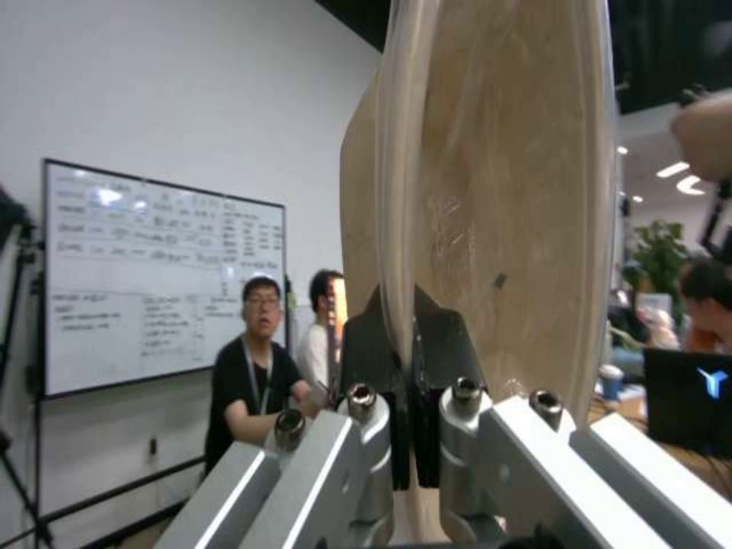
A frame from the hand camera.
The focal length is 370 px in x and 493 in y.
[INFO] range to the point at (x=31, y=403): 1.9 meters
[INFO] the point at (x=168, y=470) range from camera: 2.4 meters
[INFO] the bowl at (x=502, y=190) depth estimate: 0.2 meters
